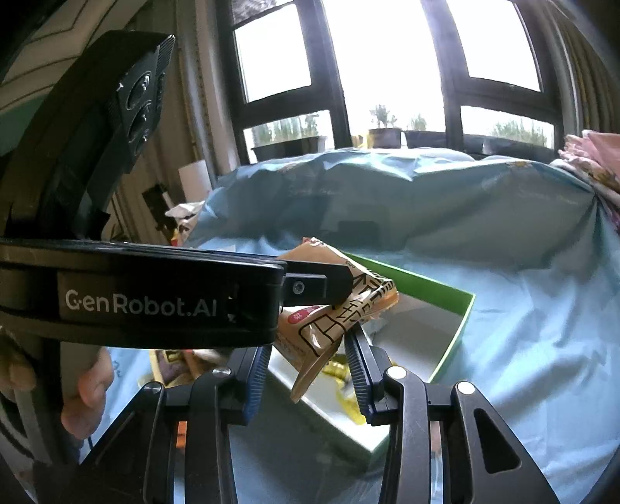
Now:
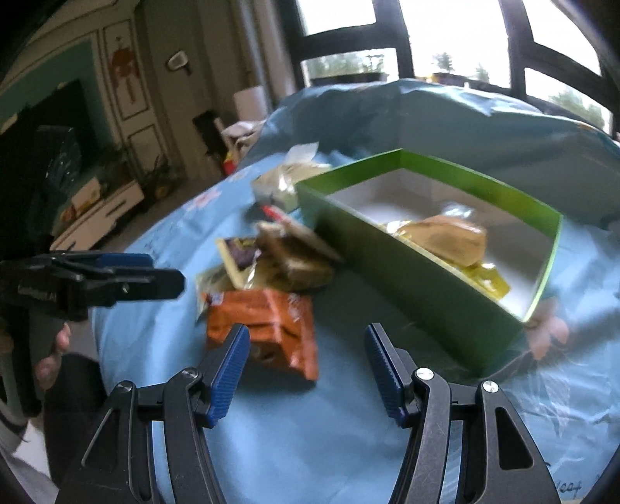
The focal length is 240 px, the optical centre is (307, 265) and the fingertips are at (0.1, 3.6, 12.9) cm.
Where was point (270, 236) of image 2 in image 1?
[188, 352]
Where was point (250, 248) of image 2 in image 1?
[175, 361]
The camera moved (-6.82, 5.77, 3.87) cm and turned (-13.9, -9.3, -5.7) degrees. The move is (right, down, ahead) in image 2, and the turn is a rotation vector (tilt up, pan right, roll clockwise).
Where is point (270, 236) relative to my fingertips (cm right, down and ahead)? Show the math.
In image 1: (188, 352)
Lens distortion: too large to triangulate
Estimated depth ≈ 25.2 cm
Right of the camera = (x - centre x) · depth / focal length = (270 - 307) · 25.2 / 240 = -3.9 cm
Down from the camera = (y - centre y) · depth / focal length = (236 - 265) · 25.2 / 240 = -3.0 cm
From the fingertips = (right, down, depth) - fingertips = (-3.9, -3.0, 25.2) - (0.1, 3.6, 12.9) = (-4.0, -6.6, 12.3) cm
Between the fingers? no
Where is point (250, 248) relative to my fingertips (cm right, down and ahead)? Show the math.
In image 1: (175, 361)
Lens distortion: too large to triangulate
Estimated depth ≈ 25.4 cm
Right of the camera ≈ -6.2 cm
Down from the camera ≈ -1.9 cm
From the fingertips = (right, down, depth) - fingertips = (-6.2, -1.9, 25.4) - (0.1, 3.6, 12.9) = (-6.3, -5.5, 12.5) cm
Between the fingers? no
